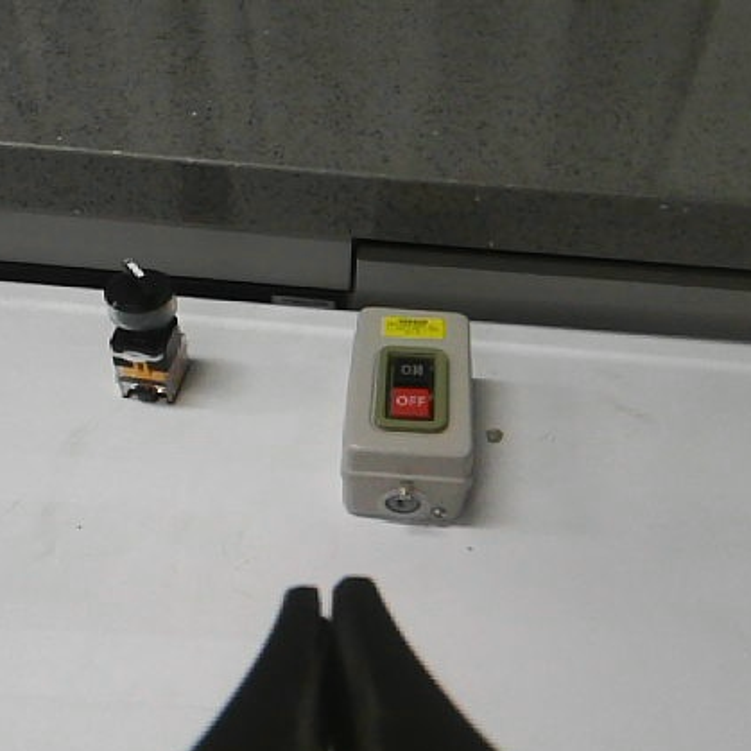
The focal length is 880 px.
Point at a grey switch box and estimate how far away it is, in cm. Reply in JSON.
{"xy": [409, 443], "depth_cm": 38.6}
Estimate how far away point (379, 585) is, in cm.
39.3
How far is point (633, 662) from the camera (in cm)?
36.9
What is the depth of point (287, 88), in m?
0.519
